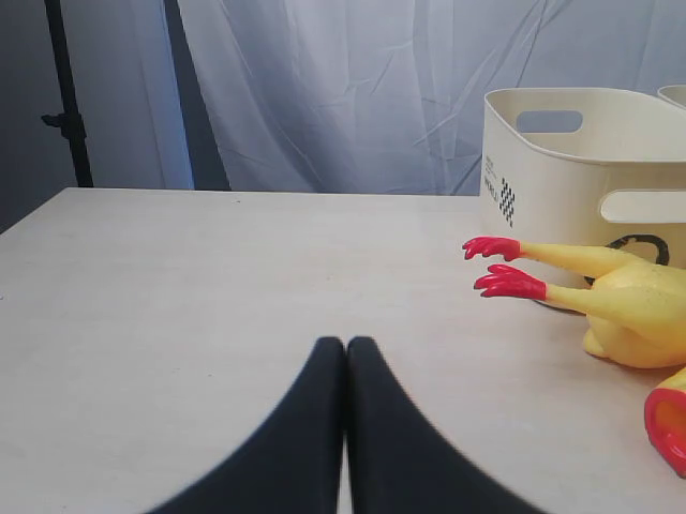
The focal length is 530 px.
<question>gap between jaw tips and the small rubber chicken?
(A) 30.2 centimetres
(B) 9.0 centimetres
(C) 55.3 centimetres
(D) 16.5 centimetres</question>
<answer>A</answer>
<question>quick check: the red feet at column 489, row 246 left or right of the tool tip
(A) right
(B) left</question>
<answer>A</answer>
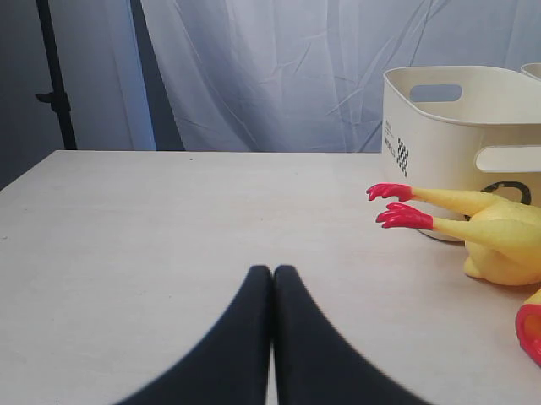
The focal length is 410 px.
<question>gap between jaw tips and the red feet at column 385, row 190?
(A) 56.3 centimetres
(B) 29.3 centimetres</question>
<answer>B</answer>
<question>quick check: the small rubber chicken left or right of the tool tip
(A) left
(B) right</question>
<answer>B</answer>
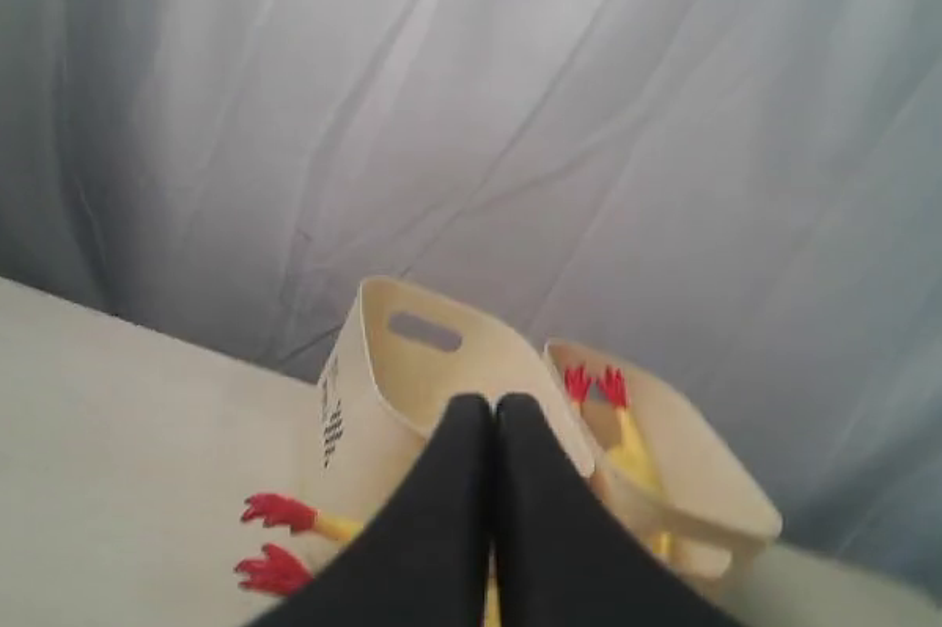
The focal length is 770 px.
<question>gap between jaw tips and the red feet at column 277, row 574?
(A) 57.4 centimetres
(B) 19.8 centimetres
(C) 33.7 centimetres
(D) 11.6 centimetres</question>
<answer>C</answer>
